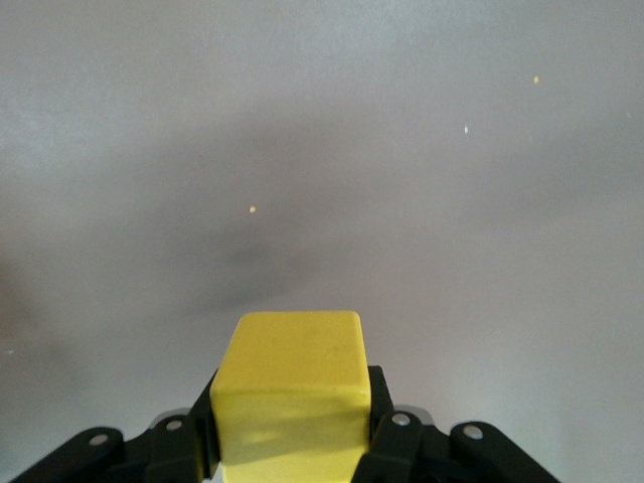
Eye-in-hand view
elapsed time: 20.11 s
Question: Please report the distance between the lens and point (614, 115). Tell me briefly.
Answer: 296 mm, roughly.

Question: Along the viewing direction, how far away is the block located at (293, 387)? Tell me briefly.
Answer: It's 118 mm away.

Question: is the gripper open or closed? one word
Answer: Closed

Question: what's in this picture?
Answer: A yellow block held between two black gripper fingers, against a plain grey surface with a few small pale specks.

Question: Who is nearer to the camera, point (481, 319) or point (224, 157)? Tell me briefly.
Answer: The nearer one is point (224, 157).

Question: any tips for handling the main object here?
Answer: Keep a steady, even grip on opposite sides of the yellow block and lower it gently before releasing.

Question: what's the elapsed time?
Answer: 20.11 s

